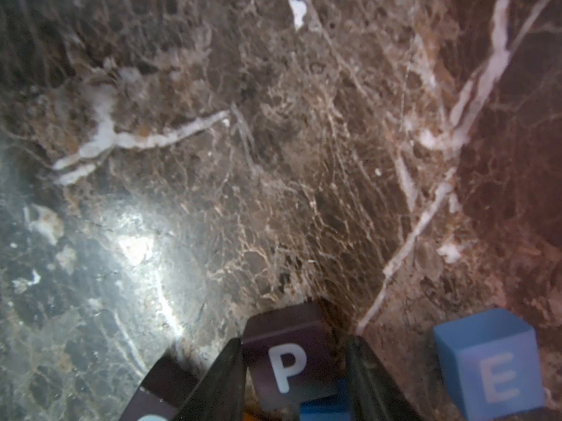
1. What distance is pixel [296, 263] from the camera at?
about 95 millimeters
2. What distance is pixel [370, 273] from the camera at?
about 94 millimeters
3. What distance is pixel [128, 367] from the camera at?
about 106 millimeters
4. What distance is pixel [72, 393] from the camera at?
about 109 millimeters
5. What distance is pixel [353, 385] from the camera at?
about 82 millimeters
